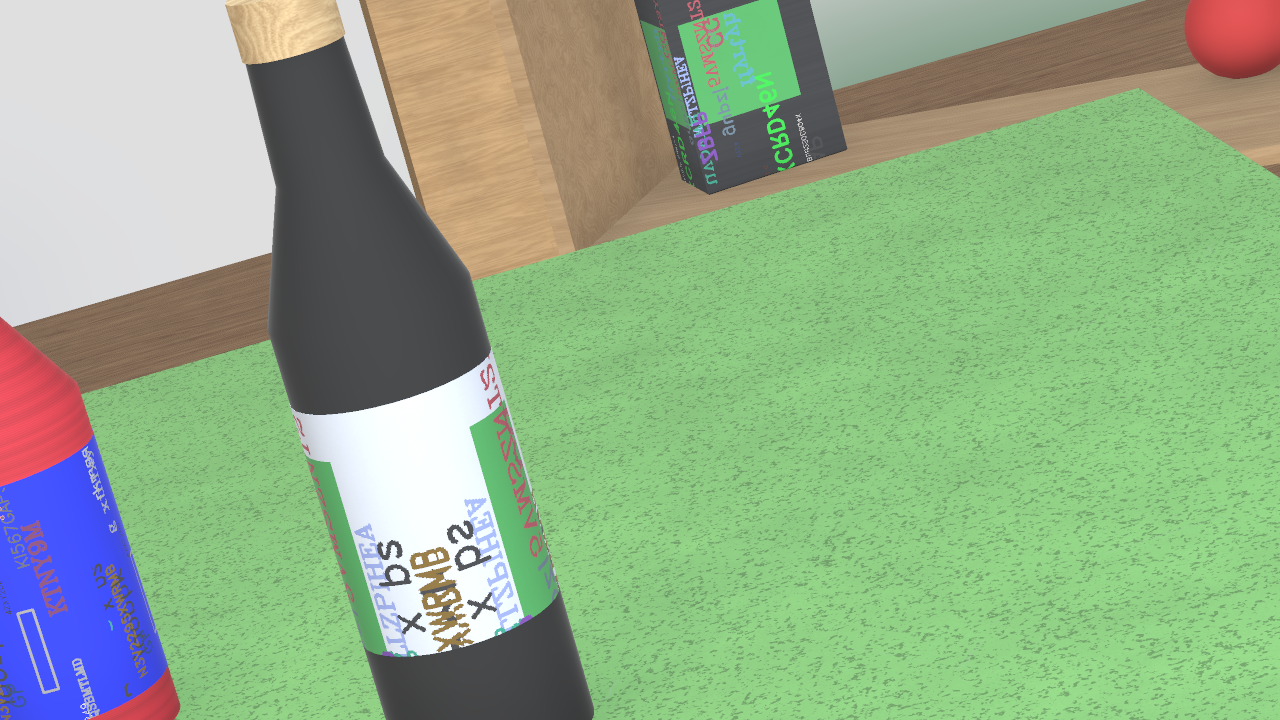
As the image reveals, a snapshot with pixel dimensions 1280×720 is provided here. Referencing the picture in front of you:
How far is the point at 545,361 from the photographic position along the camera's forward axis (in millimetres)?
1439

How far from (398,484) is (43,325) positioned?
4.27m

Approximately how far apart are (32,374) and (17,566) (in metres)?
0.06

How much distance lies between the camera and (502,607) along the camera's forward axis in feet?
3.35

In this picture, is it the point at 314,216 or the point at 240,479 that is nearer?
the point at 314,216

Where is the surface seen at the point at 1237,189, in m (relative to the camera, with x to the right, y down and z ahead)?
(0.236, -0.067, 1.414)

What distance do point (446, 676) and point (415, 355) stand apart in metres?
0.10

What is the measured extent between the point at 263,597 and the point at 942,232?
14.40 inches

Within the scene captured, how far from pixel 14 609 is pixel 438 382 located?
0.619 feet

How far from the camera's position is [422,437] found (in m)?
1.00

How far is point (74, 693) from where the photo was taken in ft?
3.67

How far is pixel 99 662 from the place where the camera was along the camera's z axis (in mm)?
1122

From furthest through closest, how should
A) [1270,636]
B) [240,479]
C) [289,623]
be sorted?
1. [240,479]
2. [289,623]
3. [1270,636]

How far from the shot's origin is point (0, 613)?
1.11 meters

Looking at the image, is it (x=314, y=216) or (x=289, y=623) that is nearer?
(x=314, y=216)

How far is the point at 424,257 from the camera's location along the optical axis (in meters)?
1.00

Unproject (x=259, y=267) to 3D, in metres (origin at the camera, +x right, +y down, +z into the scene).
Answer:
(-0.552, -0.134, 5.193)

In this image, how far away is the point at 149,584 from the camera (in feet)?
4.24

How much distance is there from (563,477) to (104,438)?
296 millimetres

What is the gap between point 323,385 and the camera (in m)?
1.00

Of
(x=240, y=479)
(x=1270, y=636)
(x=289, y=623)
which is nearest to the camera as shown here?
(x=1270, y=636)

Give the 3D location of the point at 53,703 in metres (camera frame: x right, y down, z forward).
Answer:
(-0.183, 0.107, 1.120)

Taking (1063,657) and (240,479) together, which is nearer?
(1063,657)
